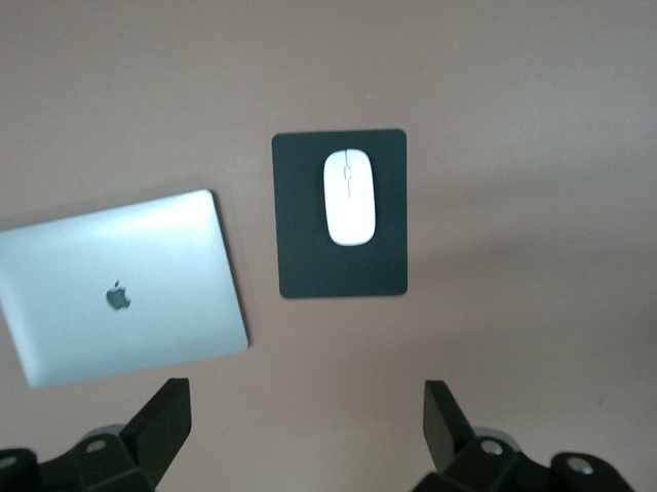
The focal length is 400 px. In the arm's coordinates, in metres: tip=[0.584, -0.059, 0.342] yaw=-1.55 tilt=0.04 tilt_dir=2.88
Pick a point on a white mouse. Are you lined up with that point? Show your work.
White mouse: pixel (347, 168)
Spot straight below the gripper: (326, 265)
Error right in the picture ≈ 0.026 m
Error up in the picture ≈ 0.119 m
Picture right, in the arm's axes = (cos(yaw), sin(yaw)) = (cos(-1.55), sin(-1.55)) = (0.021, -1.000)
Picture up, in the arm's axes = (-sin(yaw), cos(yaw)) = (1.000, 0.021)
Move = error right × picture right + error up × picture up = 0.026 × (0.021, -1.000) + 0.119 × (1.000, 0.021) = (0.120, -0.024) m
Goal = tip + move = (0.584, -0.059) + (0.120, -0.024) = (0.704, -0.083) m
Length of the move = √(0.120² + (-0.024)²) = 0.122 m
Lined up (within 0.02 m)? 0.122 ≥ 0.02, so no
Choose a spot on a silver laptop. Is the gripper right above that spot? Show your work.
Silver laptop: pixel (124, 289)
Spot straight below the gripper: (326, 265)
Error right in the picture ≈ -0.262 m
Error up in the picture ≈ -0.027 m
Picture right, in the arm's axes = (cos(yaw), sin(yaw)) = (cos(-1.55), sin(-1.55)) = (0.021, -1.000)
Picture up, in the arm's axes = (-sin(yaw), cos(yaw)) = (1.000, 0.021)
Move = error right × picture right + error up × picture up = -0.262 × (0.021, -1.000) + (-0.027) × (1.000, 0.021) = (-0.033, 0.261) m
Goal = tip + move = (0.584, -0.059) + (-0.033, 0.261) = (0.551, 0.202) m
Length of the move = √((-0.033)² + 0.261²) = 0.263 m
Lined up (within 0.02 m)? 0.263 ≥ 0.02, so no
